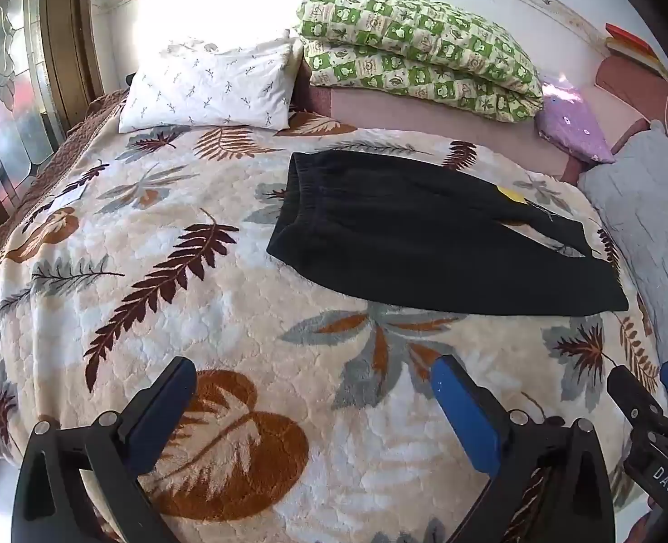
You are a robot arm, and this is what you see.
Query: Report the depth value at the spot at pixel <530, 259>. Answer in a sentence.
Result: Seen from the camera, the spot at pixel <530, 259> lies at a depth of 30.2 centimetres.
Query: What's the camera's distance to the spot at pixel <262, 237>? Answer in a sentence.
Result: In this image, the depth of the spot at pixel <262, 237> is roughly 28.6 centimetres.
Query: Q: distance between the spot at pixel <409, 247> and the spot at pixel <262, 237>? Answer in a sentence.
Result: The real-world distance between the spot at pixel <409, 247> and the spot at pixel <262, 237> is approximately 15.4 centimetres.
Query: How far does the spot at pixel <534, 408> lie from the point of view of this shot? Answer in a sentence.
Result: Measured from the camera, the spot at pixel <534, 408> is 18.2 centimetres away.
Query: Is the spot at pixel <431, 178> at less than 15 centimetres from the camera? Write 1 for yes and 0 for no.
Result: 0
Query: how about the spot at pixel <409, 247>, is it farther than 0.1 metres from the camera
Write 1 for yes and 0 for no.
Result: 1
